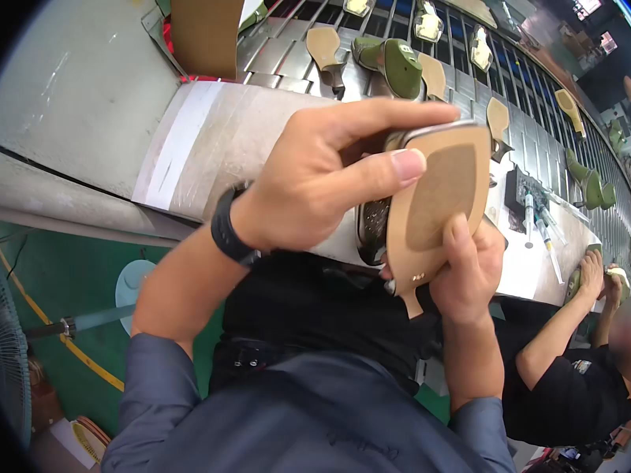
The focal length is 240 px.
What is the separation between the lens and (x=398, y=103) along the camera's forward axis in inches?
4.37

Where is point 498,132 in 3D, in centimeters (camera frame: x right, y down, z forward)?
(42.6, -25.2, 41.6)

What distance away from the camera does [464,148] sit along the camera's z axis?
121mm

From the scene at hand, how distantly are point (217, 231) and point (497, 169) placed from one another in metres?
0.526

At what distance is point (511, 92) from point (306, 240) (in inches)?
31.81

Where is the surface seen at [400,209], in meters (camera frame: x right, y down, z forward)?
(0.054, -0.018, 0.148)

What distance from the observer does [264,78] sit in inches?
16.40

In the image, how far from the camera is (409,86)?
0.326 meters

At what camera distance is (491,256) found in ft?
0.513

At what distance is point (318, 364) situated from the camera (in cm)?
33.9

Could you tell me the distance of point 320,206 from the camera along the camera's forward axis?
125 millimetres

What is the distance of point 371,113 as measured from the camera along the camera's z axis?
4.52 inches

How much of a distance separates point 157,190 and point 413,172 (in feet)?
1.238

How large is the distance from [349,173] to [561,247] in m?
0.650

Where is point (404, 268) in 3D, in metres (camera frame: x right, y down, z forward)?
(0.071, 0.026, 0.185)

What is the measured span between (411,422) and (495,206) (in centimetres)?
38.8

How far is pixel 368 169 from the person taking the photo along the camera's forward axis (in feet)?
0.386

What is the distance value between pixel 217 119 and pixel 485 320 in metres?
0.460
